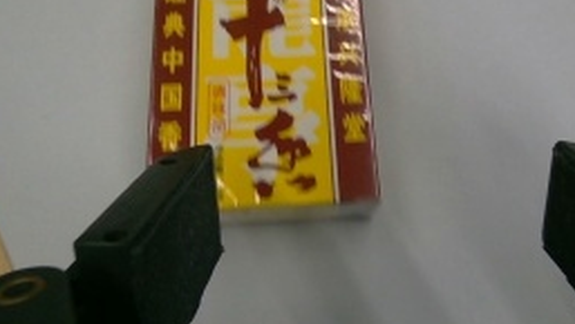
Q1. Would you say pixel (253, 202) or pixel (504, 7) is farther from the camera?
A1. Pixel (504, 7) is further.

Q2. Which is more close to camera, pixel (242, 72) or pixel (410, 106)?
A2. Pixel (242, 72) is closer to the camera.

Q3. From the camera, how far is pixel (477, 86)?
A3. It's roughly 0.153 metres from the lens.

Q4. Between the box at pixel (260, 36) and pixel (253, 202), what's the distance?
A4. Roughly 0.045 metres in a straight line.

Q5. Quick one: depth of the box at pixel (260, 36)?
A5. Looks like 0.134 metres.

